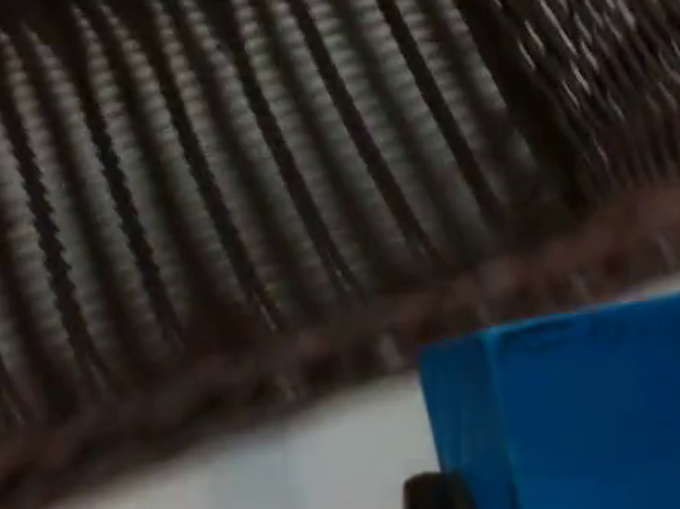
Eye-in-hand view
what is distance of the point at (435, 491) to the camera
~108 mm
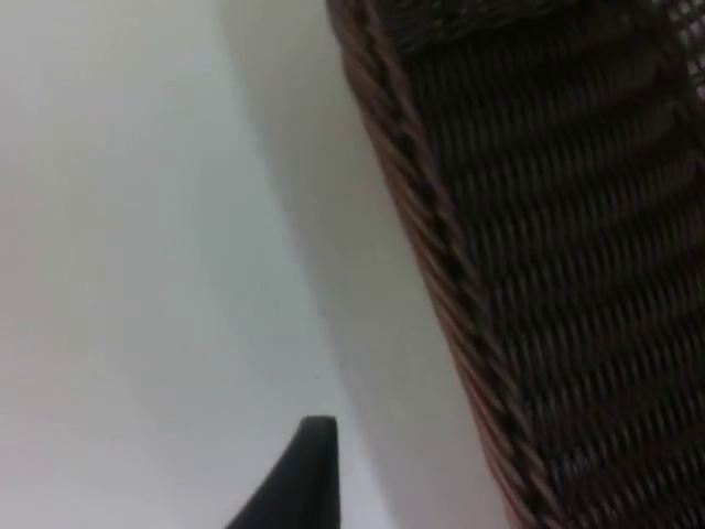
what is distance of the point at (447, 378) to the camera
~285 mm
